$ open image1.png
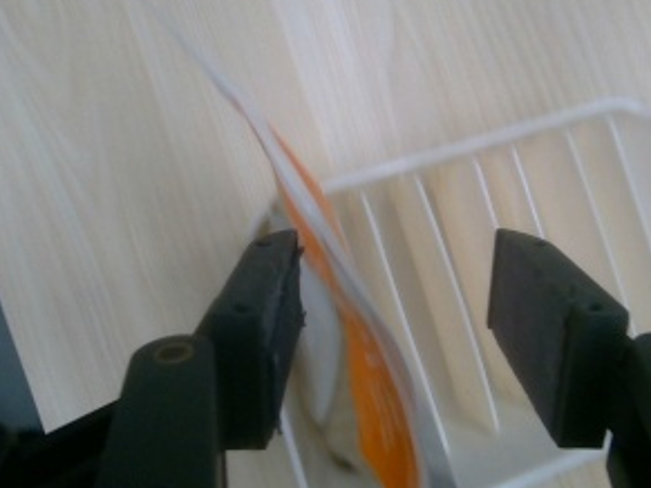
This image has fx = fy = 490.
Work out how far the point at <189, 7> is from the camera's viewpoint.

286 mm.

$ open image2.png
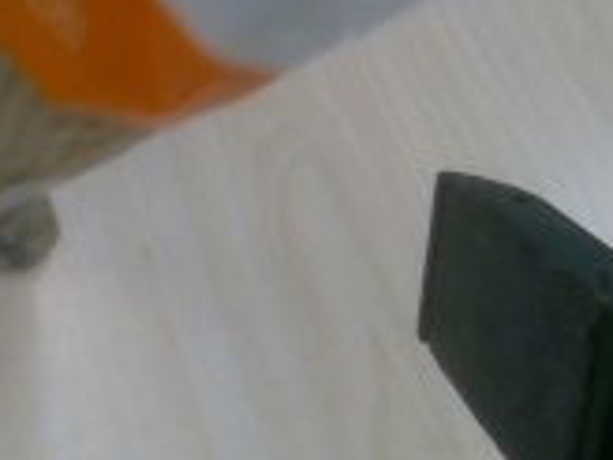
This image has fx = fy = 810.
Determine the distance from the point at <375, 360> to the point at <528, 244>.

207 mm.

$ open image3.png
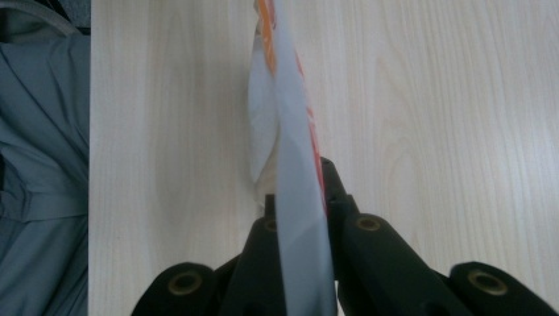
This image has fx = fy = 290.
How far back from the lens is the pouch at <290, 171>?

74 mm.

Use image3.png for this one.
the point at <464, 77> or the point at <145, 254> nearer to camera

The point at <145, 254>.

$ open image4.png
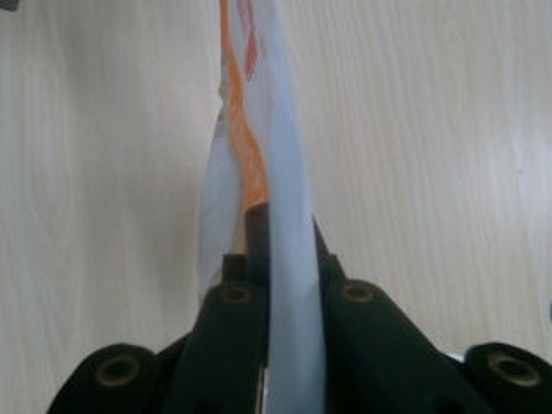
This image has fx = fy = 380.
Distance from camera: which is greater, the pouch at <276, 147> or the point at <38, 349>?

The point at <38, 349>.

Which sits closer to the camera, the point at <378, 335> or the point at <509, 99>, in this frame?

The point at <378, 335>.

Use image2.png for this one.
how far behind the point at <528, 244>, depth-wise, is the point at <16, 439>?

141 mm.

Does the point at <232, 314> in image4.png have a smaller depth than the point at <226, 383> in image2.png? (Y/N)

Y.

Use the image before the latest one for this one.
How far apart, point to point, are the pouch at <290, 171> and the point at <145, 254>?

190 mm.

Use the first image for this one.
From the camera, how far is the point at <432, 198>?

280 mm.

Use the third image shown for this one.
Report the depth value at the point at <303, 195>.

74 mm.

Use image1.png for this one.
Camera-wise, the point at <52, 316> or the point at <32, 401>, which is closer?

The point at <52, 316>.

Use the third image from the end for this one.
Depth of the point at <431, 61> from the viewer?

355 mm.

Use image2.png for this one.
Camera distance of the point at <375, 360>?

287 mm.

